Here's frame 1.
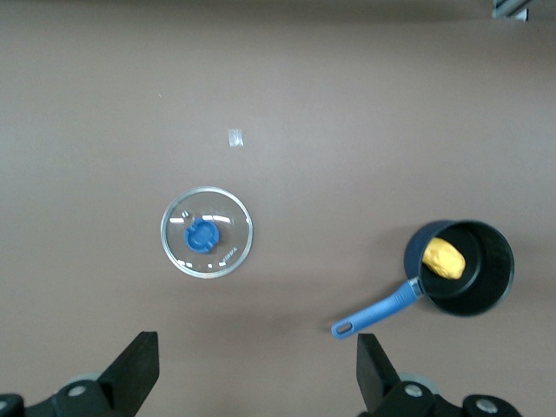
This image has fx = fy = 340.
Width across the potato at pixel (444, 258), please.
8.2 cm
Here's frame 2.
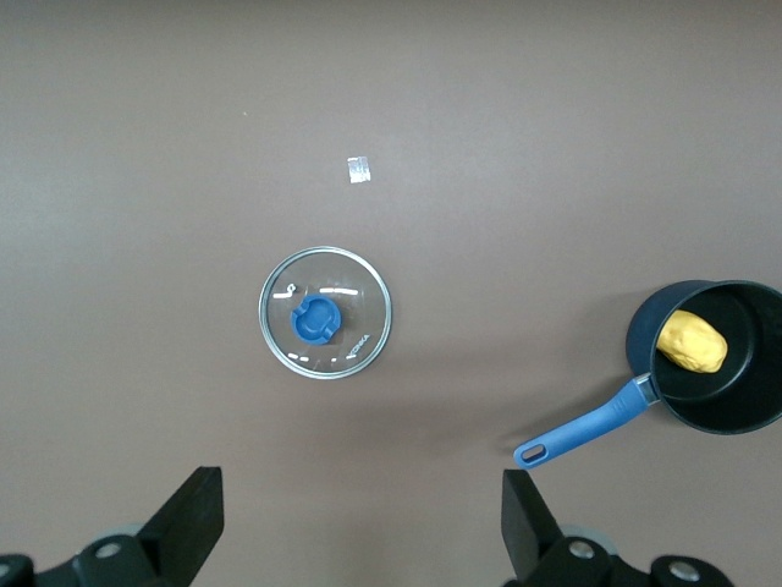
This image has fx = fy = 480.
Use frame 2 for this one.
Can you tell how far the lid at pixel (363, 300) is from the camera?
60.9 cm
